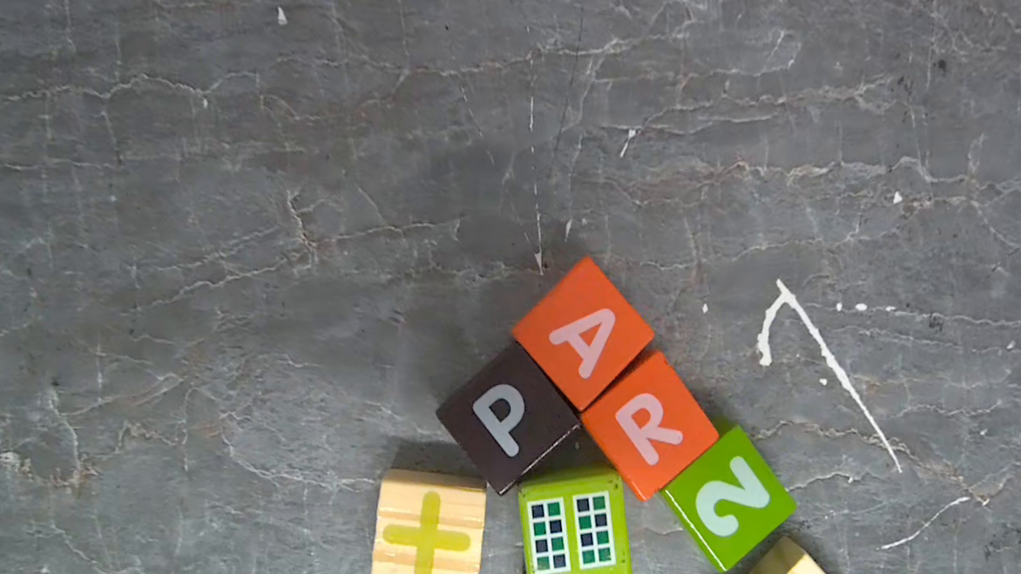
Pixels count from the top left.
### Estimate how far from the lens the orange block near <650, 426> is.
Maybe 166 mm.

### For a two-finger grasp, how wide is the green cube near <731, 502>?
29 mm, roughly.

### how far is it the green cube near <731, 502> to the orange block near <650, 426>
About 31 mm, straight-line.

